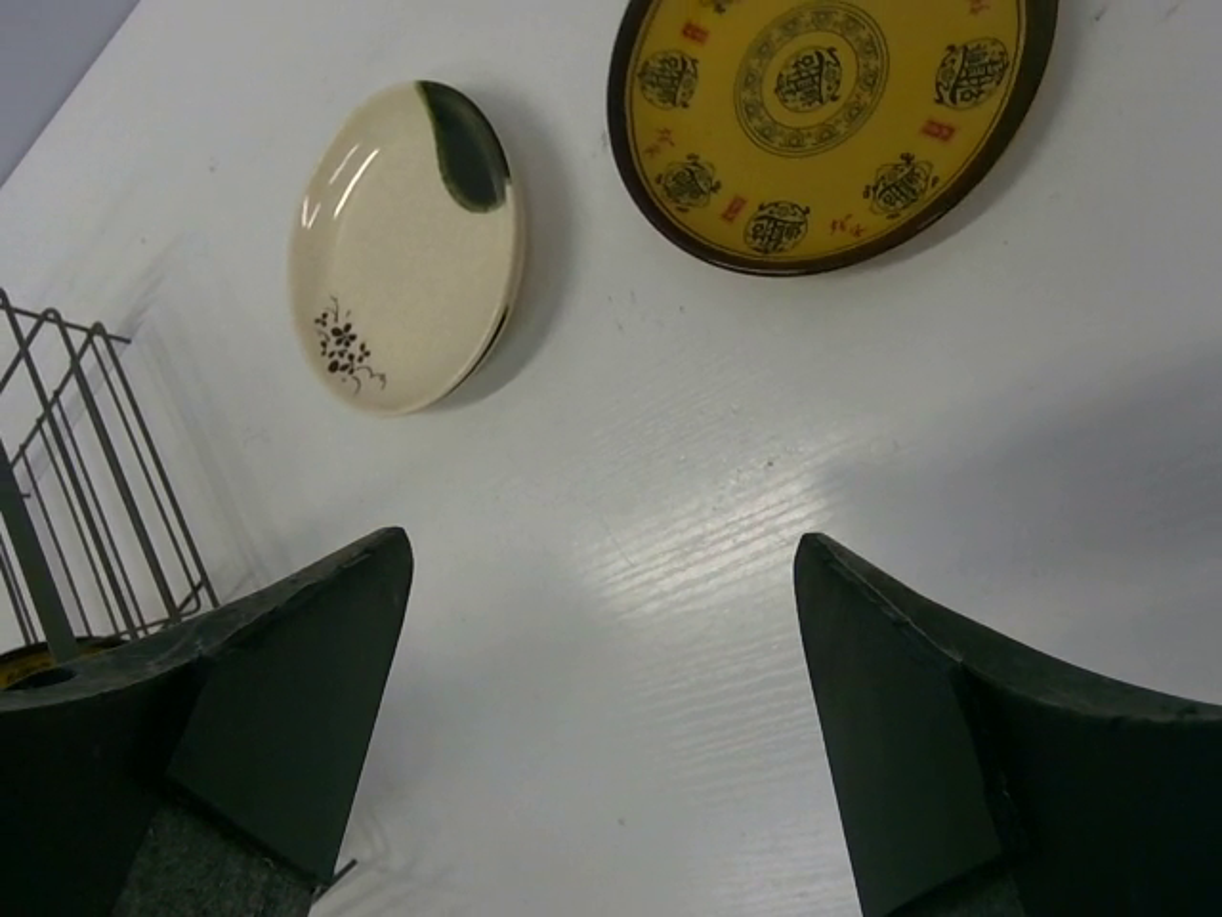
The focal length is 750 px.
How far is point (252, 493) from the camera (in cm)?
42.5
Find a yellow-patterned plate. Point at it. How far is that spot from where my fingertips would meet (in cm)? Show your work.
Where the fingertips would meet: at (588, 561), depth ≈ 14.9 cm
Yellow-patterned plate: at (791, 138), depth ≈ 26.6 cm
Ahead = object depth - fingertip depth = 26.6 - 14.9 = 11.7 cm
Right of the fingertips ≈ 6.9 cm
Down from the fingertips ≈ -13.8 cm
Total distance = sqrt(ahead^2 + right^2 + down^2) = sqrt(11.7^2 + 6.9^2 + (-13.8)^2) = 19.4 cm
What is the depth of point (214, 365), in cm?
44.2
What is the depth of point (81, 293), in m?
0.521
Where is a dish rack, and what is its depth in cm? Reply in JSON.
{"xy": [100, 554], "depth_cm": 48.1}
